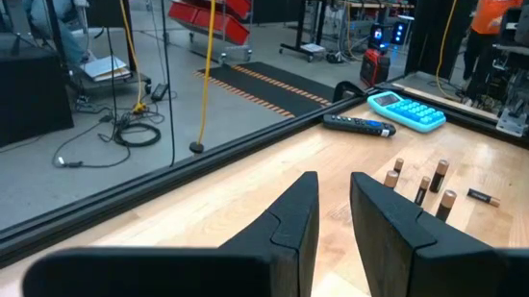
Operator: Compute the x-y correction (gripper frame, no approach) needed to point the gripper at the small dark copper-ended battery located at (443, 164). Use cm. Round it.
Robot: right by 17 centimetres / down by 13 centimetres
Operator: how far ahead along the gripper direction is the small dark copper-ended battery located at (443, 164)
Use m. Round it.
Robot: 0.29 metres
